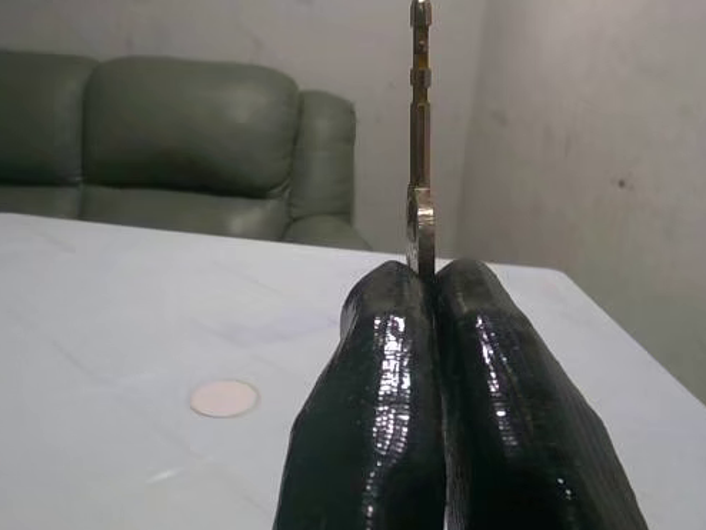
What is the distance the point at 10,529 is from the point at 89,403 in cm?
11.0

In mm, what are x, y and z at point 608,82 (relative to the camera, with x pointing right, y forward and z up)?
(377, 845, 271)

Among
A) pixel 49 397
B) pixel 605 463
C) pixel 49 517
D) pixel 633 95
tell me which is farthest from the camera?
pixel 633 95

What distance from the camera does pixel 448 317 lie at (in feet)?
0.27

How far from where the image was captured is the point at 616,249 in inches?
31.35

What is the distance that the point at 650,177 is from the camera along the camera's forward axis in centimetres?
73.8

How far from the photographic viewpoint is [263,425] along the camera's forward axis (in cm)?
39.0

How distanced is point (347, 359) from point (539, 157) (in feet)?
3.57

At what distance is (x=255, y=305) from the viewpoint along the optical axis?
582 millimetres

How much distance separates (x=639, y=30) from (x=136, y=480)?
809 mm

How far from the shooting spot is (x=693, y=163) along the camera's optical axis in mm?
662

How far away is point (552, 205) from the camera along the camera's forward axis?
1007mm

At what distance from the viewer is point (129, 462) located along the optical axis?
0.34 m

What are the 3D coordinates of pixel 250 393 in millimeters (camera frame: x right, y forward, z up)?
(-73, 424, -92)

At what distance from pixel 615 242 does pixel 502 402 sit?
816 mm

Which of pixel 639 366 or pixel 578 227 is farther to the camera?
pixel 578 227

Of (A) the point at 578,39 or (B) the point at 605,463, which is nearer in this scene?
(B) the point at 605,463

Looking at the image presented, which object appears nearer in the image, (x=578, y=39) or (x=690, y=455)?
(x=690, y=455)

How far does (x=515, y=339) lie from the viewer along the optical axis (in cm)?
7.2

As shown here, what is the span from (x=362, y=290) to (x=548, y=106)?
1075 millimetres

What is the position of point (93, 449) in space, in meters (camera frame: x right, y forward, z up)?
(-0.154, 0.354, -0.109)

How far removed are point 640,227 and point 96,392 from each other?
0.67m

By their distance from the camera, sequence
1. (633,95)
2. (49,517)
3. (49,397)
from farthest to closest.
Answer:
(633,95), (49,397), (49,517)
